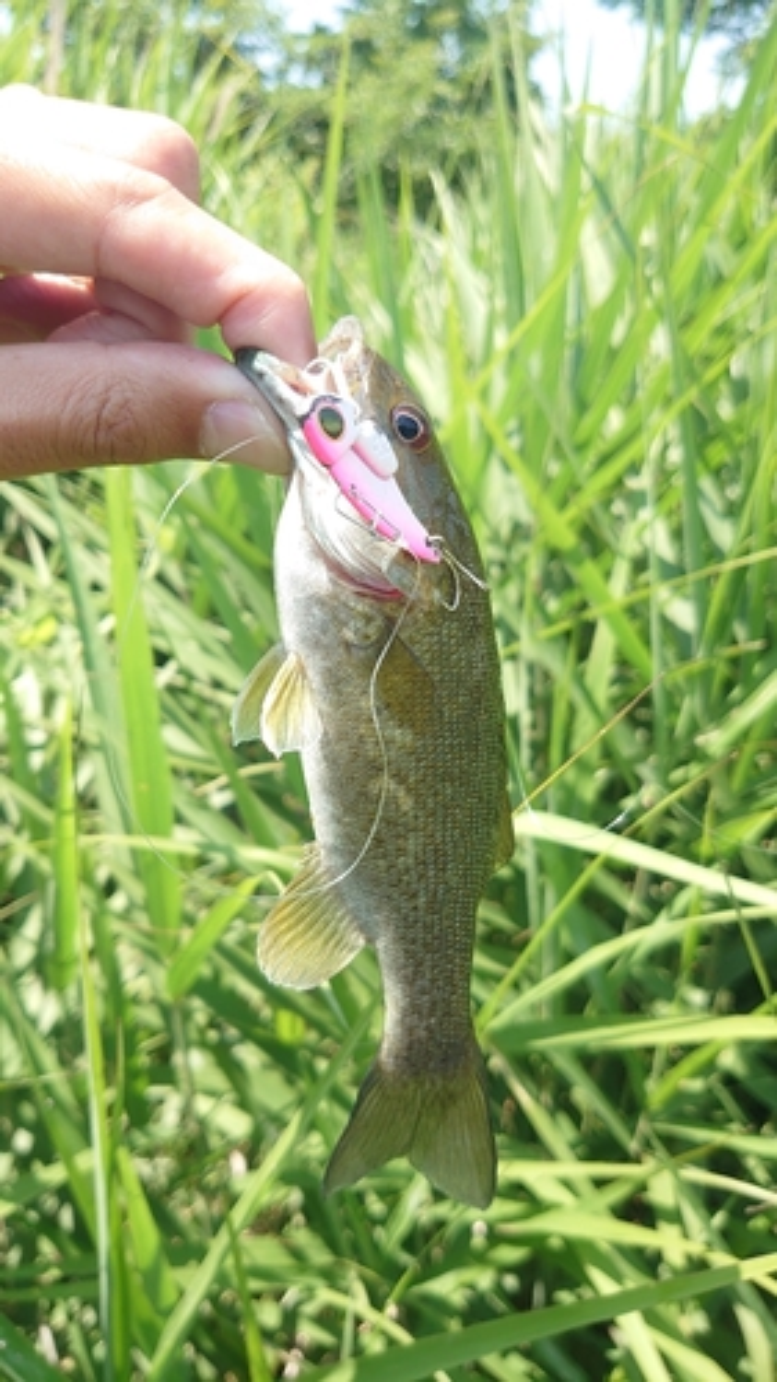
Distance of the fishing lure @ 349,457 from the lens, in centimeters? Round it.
Around 29 centimeters.

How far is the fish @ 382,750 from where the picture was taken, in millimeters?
Around 307 millimeters.

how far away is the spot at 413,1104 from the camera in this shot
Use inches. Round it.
Around 12 inches.

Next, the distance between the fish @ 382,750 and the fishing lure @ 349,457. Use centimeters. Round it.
Around 5 centimeters.

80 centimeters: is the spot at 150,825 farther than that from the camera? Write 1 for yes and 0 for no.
0

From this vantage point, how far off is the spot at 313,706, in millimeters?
Around 311 millimeters.

